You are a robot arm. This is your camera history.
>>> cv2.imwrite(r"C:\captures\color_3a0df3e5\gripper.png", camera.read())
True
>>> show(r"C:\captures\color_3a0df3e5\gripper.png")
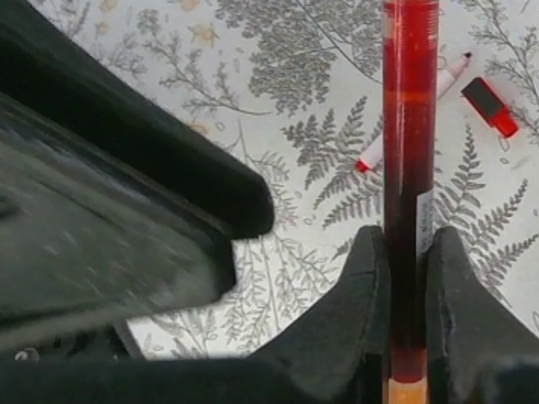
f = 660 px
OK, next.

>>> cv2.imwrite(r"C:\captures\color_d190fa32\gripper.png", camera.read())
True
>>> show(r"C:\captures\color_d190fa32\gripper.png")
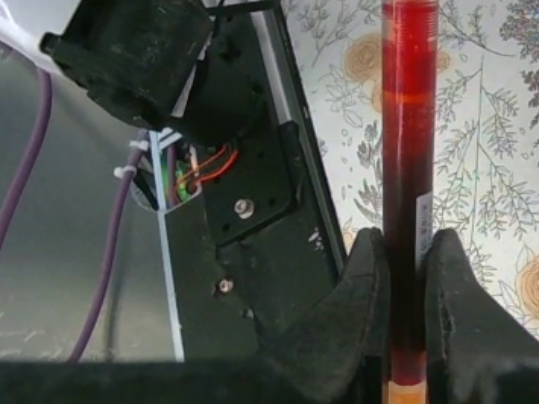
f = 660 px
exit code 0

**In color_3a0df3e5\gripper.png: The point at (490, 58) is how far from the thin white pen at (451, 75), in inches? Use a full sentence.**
The estimated distance from the point at (490, 58) to the thin white pen at (451, 75) is 1 inch.

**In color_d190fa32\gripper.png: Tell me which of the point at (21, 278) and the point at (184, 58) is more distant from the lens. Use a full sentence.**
Between the point at (184, 58) and the point at (21, 278), the one that lies farther from the camera is the point at (21, 278).

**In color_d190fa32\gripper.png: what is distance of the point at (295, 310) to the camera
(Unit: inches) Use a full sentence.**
By my estimate, the point at (295, 310) is 17 inches from the camera.

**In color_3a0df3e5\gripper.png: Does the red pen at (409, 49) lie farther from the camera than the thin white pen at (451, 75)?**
no

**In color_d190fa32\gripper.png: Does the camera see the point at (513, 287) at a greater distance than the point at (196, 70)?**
no

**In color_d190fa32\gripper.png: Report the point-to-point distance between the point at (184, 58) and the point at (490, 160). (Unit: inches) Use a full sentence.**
From the point at (184, 58) to the point at (490, 160) it is 8 inches.

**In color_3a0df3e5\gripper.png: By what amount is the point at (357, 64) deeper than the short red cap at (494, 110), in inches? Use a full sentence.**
Taking the short red cap at (494, 110) as the reference, the point at (357, 64) is farther away by 2 inches.

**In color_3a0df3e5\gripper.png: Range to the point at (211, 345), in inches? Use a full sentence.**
The z-distance from the camera to the point at (211, 345) is 15 inches.

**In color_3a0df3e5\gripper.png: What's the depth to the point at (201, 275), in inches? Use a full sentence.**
The distance from the camera to the point at (201, 275) is 4 inches.

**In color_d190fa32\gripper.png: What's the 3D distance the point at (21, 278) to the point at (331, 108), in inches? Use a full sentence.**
The direct distance between the point at (21, 278) and the point at (331, 108) works out to 12 inches.

